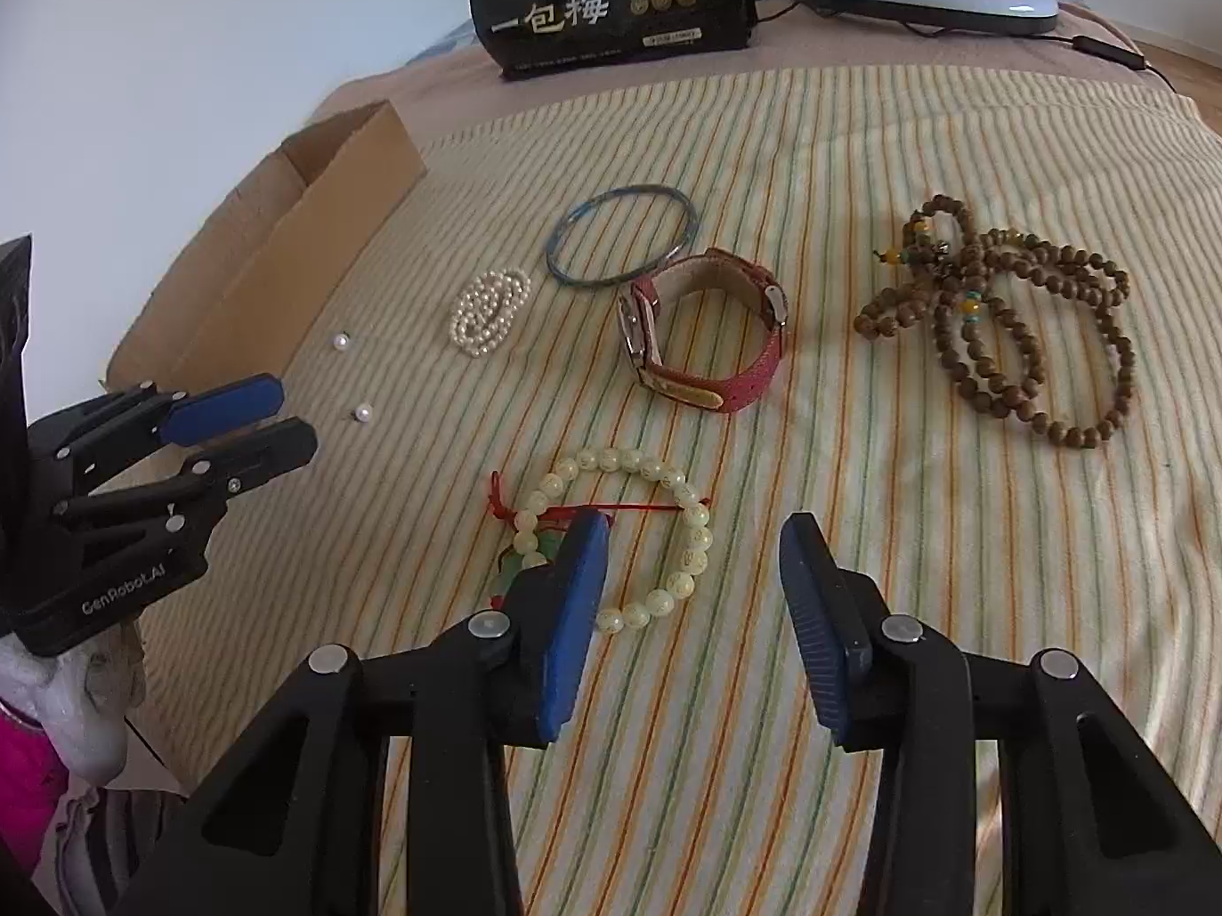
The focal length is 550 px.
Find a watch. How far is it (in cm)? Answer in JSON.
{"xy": [728, 272], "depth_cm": 19.6}
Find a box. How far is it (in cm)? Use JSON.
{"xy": [244, 293], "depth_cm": 21.4}
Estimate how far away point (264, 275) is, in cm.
22.6
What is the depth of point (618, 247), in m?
0.238
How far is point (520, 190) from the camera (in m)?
0.295
